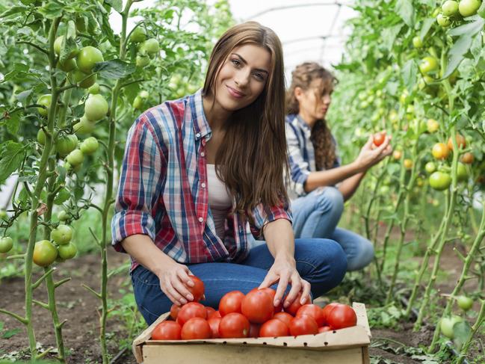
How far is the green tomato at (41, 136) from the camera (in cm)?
142.9
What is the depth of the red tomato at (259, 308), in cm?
134.3
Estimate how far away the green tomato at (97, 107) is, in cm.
142.0
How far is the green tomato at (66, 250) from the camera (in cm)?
147.0
